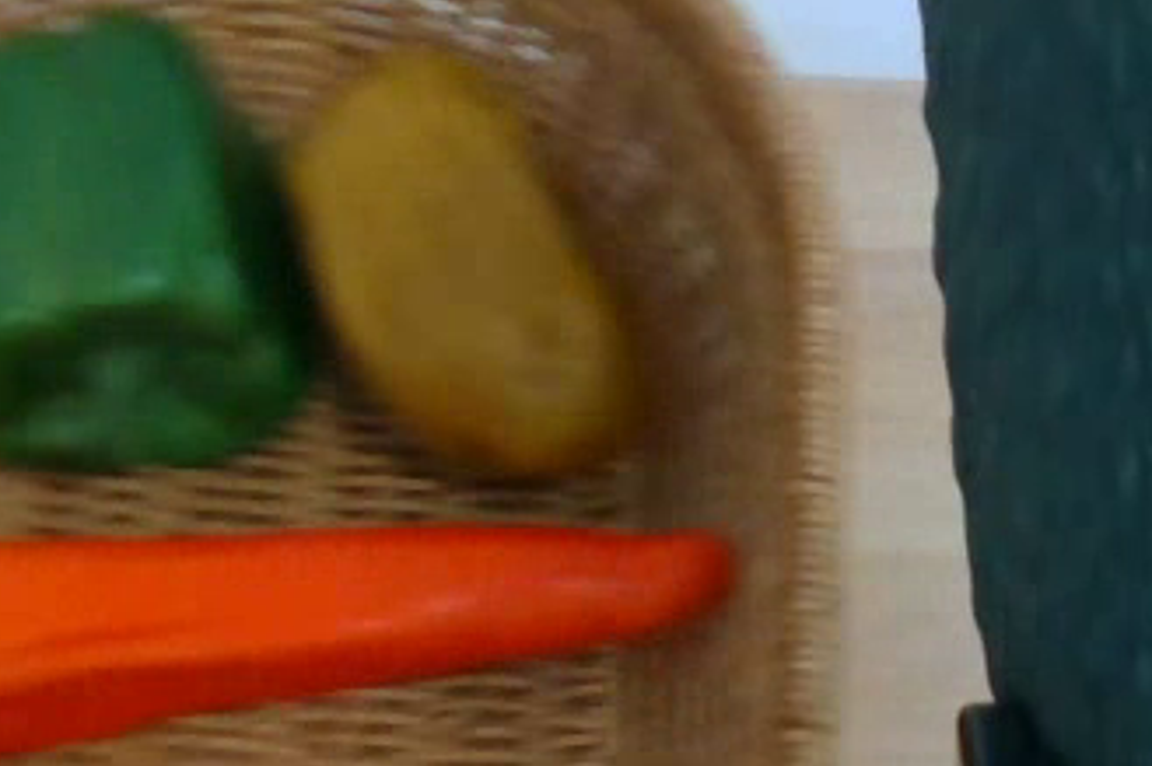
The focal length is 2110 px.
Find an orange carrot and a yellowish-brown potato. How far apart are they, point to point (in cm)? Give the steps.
Orange carrot: at (250, 631), depth ≈ 40.6 cm
Yellowish-brown potato: at (449, 267), depth ≈ 40.2 cm
Difference in the image plane ≈ 7.9 cm
Depth difference = 40.6 - 40.2 = 0.4 cm
Distance = sqrt(difference in the image plane^2 + depth difference^2) = sqrt(7.9^2 + 0.4^2) = 7.9 cm
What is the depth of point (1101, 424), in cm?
17.4
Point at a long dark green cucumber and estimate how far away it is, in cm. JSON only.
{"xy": [1139, 337], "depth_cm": 17.3}
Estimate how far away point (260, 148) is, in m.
0.427
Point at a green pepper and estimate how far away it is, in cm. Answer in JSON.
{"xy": [99, 253], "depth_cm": 38.8}
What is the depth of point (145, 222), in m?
0.391
